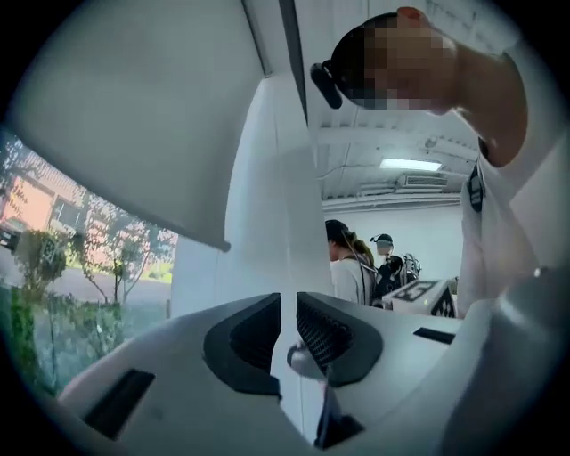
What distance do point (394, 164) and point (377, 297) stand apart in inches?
68.99

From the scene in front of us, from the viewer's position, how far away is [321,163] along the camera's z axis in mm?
1800

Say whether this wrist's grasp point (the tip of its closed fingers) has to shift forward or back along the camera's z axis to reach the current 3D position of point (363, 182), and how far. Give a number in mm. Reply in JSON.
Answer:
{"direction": "forward", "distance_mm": 2050}

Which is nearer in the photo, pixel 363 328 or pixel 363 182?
pixel 363 328

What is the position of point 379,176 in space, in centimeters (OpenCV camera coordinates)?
(163.3, -91.1, 200.2)

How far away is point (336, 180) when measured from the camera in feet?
7.068

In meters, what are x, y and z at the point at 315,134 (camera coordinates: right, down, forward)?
(0.286, -0.936, 1.166)

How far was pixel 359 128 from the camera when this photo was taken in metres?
1.216

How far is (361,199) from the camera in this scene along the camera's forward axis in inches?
84.56

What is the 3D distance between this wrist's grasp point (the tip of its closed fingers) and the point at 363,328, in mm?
66

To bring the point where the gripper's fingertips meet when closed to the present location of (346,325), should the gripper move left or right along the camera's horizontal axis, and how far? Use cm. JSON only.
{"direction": "right", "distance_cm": 2.2}

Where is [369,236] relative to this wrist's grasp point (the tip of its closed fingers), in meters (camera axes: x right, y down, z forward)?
(1.592, 0.104, 2.266)

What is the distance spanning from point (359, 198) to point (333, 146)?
3.499 ft

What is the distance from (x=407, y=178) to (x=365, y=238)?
1371 mm

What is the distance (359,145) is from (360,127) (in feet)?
0.936

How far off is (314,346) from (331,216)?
267.9cm

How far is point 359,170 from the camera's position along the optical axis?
1.906 m

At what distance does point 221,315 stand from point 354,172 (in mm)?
2399

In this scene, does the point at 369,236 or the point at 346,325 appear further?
the point at 369,236

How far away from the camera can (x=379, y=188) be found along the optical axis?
217.7cm

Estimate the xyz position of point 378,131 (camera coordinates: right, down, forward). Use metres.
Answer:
(1.066, -1.140, 1.187)

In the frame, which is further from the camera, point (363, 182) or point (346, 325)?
point (363, 182)

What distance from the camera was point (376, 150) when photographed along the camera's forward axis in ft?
4.950

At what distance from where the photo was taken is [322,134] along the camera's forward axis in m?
1.264

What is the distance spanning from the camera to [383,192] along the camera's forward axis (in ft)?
7.177
